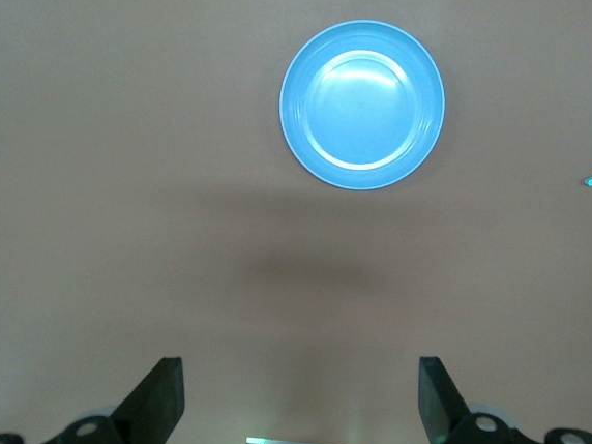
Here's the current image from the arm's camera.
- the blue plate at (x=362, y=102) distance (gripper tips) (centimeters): 38.9
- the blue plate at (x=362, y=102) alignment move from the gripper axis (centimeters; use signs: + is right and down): [5.4, -16.9]
